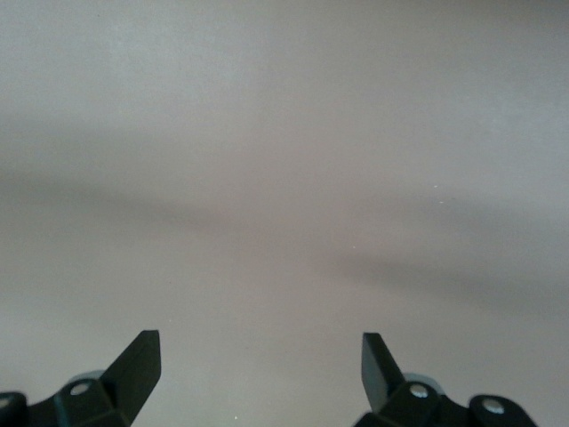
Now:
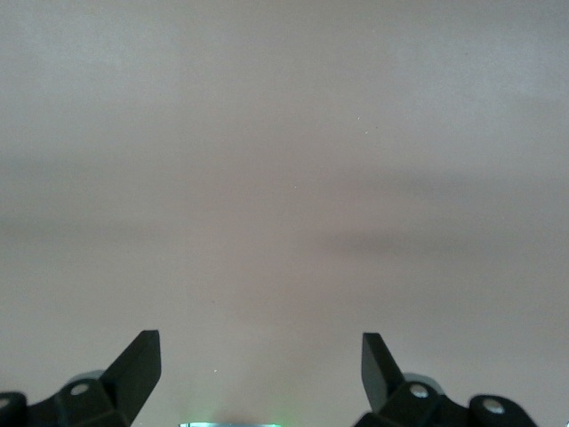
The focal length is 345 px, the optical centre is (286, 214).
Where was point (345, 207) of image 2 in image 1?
[406, 276]
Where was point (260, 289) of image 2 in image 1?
[298, 345]
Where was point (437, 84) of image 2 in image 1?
[534, 161]
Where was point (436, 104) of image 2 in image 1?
[528, 182]
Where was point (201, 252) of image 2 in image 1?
[244, 296]
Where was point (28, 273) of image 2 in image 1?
[73, 286]
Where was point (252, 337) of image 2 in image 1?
[281, 392]
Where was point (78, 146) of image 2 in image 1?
[142, 172]
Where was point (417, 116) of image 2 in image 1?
[504, 193]
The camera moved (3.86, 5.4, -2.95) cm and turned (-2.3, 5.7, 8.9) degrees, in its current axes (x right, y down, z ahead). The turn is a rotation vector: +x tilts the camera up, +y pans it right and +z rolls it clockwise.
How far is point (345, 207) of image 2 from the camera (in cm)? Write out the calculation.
Match in image 1: (406, 276)
Lens distortion: small
Corrected for the turn = (406, 276) rotated by (2.3, -5.7, -8.9) degrees = (375, 244)
Parallax in y = 244 − 207 = 37 px
Pixels from centre = 244 − 214 = 30 px
Depth = (focal length × move down − pixels from centre × move ahead) ÷ parallax = (345 × 5.4 − 30 × (-2.95)) ÷ 37 = (1863 − (-88.5)) ÷ 37 = 1951.5 ÷ 37 = 52.7 cm
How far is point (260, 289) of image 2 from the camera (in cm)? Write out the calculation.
Match in image 1: (298, 345)
Lens distortion: small
Corrected for the turn = (298, 345) rotated by (2.3, -5.7, -8.9) degrees = (283, 329)
Parallax in y = 329 − 289 = 40 px
Pixels from centre = 329 − 214 = 115 px
Depth = (focal length × move down − pixels from centre × move ahead) ÷ parallax = (345 × 5.4 − 115 × (-2.95)) ÷ 40 = (1863 − (-339.25)) ÷ 40 = 2202.25 ÷ 40 = 55.1 cm
